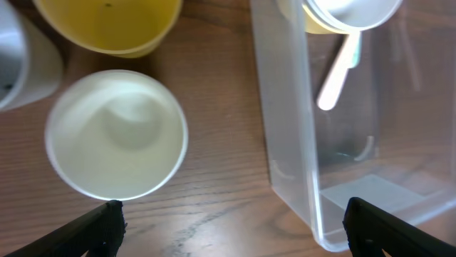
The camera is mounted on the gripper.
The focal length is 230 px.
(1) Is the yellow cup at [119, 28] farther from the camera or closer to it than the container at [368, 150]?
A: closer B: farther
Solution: A
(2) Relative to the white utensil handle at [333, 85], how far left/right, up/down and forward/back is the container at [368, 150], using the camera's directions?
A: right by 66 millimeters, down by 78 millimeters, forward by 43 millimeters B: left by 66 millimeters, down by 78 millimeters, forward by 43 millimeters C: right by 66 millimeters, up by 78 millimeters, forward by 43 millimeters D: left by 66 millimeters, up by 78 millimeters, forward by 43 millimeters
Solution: A
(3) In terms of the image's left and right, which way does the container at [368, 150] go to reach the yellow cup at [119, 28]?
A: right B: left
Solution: B
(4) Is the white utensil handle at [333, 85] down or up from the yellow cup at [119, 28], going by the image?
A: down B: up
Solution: A
